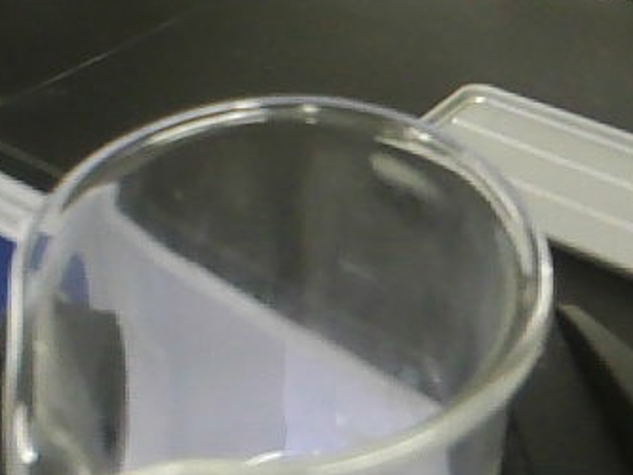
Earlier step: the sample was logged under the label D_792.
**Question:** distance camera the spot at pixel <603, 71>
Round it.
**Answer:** 76 cm

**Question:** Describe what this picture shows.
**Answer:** A clear, round, open-topped container stands on a dark surface, with a pale ridged object behind it on the right.

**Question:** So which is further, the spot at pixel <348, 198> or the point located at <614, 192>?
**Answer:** the point located at <614, 192>

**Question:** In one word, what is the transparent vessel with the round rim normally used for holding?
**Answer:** Liquids

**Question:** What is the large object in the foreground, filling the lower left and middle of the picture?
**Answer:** A clear glass beaker

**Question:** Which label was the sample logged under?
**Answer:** D_792

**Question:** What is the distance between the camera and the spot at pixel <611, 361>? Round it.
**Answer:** 10 cm

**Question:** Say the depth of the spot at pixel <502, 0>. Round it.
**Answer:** 87 cm

